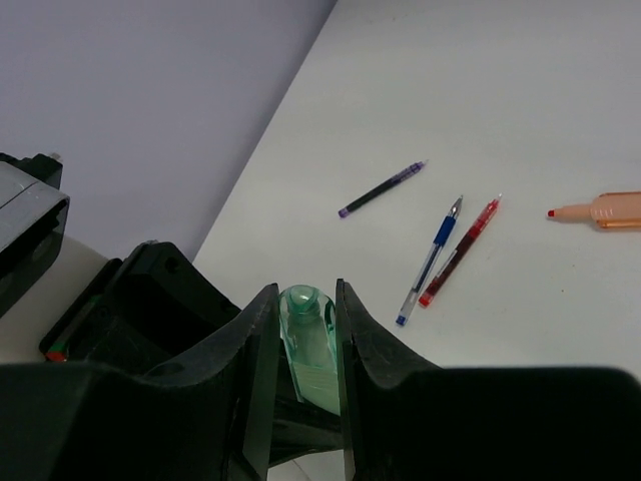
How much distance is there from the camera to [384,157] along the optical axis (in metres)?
0.470

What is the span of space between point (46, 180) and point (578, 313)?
12.66 inches

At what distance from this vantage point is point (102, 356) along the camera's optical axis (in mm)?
136

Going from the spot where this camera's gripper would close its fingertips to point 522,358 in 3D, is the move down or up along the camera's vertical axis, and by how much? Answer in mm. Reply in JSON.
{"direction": "down", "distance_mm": 67}

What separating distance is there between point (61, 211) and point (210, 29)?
0.582 metres

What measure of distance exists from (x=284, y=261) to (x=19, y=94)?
1.302 ft

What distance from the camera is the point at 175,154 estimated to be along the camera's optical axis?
0.633 meters

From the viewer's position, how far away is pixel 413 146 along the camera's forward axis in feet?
1.468

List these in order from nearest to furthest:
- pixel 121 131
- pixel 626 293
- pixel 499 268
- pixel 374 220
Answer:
pixel 626 293 < pixel 499 268 < pixel 374 220 < pixel 121 131

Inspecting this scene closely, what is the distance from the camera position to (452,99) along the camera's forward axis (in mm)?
435

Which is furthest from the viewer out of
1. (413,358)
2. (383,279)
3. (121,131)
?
(121,131)

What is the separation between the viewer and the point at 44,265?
0.143 metres

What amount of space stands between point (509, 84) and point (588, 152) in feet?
0.387

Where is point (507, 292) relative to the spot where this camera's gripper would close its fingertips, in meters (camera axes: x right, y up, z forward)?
(0.155, -0.020, 0.170)

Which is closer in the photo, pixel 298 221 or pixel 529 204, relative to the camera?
pixel 529 204

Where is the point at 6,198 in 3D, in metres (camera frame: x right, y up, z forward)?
(-0.095, 0.013, 0.117)

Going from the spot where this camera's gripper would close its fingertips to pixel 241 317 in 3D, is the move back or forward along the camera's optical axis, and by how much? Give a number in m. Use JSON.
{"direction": "back", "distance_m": 0.039}

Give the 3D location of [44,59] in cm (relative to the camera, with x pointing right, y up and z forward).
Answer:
(-35.6, 23.5, 50.1)

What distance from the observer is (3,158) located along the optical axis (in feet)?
0.420

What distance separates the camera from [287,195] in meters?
0.566

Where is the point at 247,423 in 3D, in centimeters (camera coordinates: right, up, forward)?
(-1.6, -3.8, 8.4)

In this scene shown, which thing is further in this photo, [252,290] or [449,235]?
[252,290]

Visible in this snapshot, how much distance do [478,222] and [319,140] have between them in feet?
0.946

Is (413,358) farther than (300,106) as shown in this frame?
No

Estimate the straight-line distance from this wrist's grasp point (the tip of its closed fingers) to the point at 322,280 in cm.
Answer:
31.2

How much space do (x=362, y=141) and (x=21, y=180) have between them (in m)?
0.426

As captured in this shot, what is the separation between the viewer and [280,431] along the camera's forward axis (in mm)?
170
